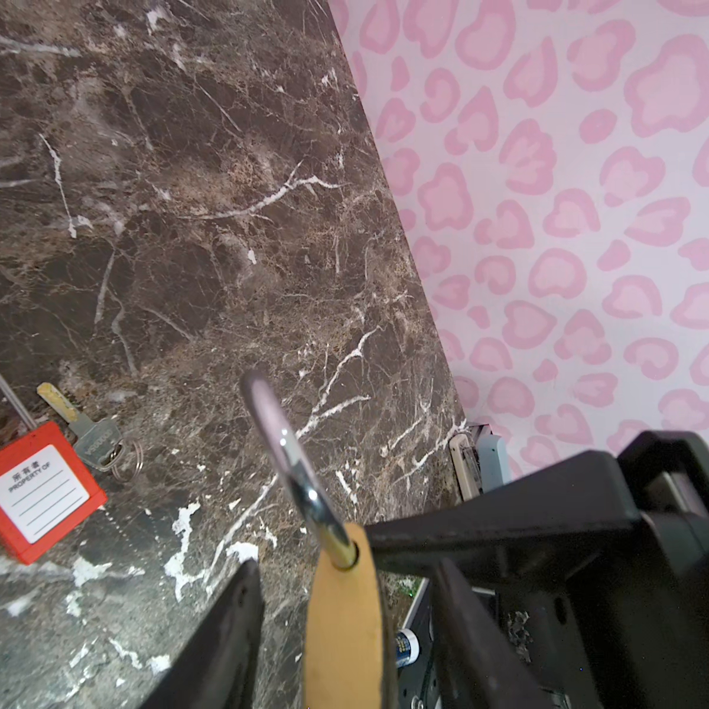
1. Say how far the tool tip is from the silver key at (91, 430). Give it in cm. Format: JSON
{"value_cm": 17.9}
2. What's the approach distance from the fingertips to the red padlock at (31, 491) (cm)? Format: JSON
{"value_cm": 7.2}
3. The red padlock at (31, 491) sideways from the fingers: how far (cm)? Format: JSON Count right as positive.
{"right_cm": -13.6}
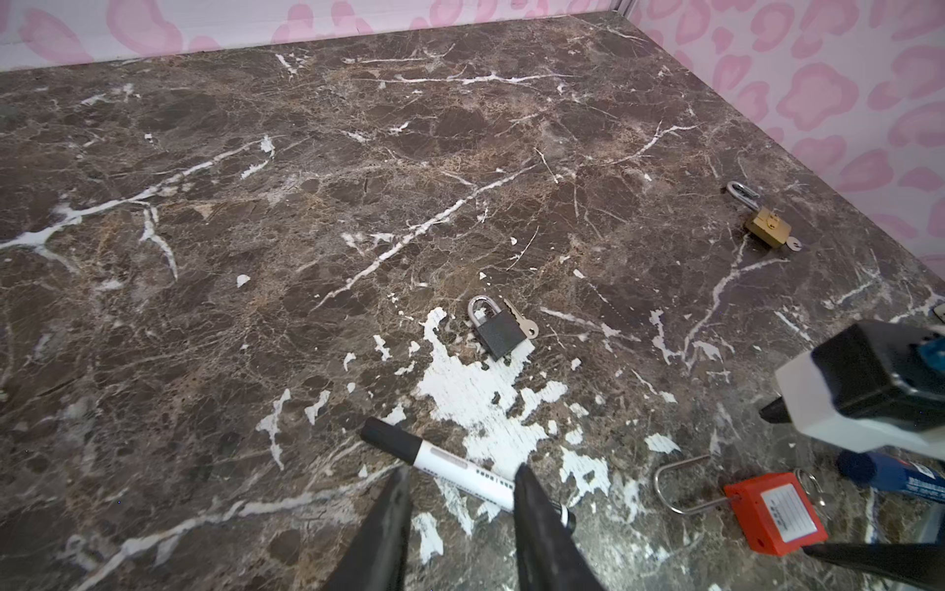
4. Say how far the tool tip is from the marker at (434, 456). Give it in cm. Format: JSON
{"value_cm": 12.1}
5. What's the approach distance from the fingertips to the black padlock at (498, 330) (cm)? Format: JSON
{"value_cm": 15.8}
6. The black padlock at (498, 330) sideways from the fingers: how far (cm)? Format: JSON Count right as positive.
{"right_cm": 3.3}
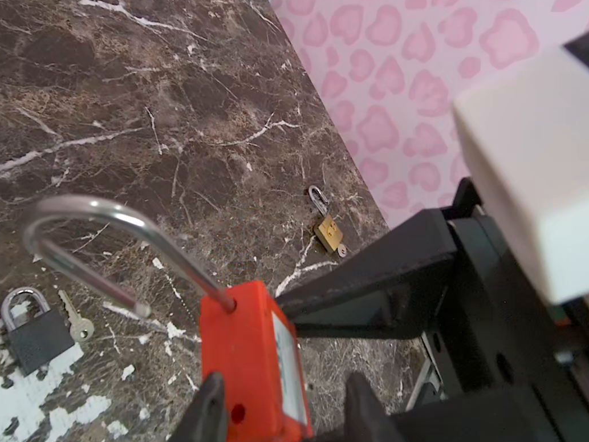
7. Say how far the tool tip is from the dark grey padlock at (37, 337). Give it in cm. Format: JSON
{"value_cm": 22.8}
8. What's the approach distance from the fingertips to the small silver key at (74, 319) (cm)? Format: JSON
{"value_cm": 14.7}
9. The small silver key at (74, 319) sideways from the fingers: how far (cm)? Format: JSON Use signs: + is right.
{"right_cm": -14.9}
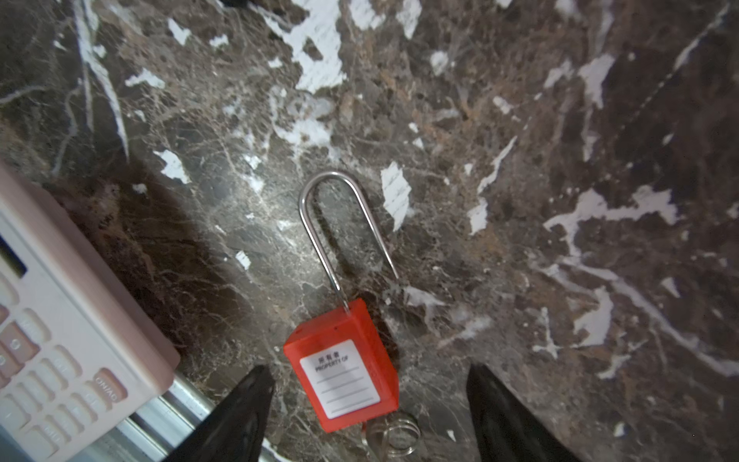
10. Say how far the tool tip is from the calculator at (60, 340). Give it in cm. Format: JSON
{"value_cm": 14.8}
